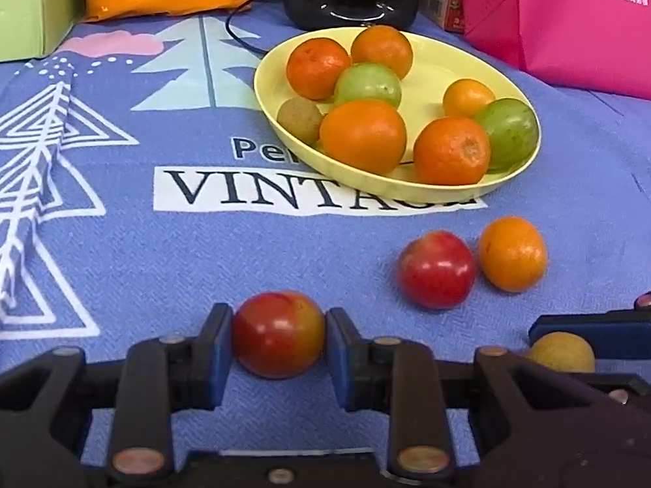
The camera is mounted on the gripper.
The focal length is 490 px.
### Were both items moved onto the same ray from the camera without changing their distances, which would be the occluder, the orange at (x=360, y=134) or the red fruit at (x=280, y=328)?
the red fruit

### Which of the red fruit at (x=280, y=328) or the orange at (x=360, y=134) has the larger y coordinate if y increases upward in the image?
the orange

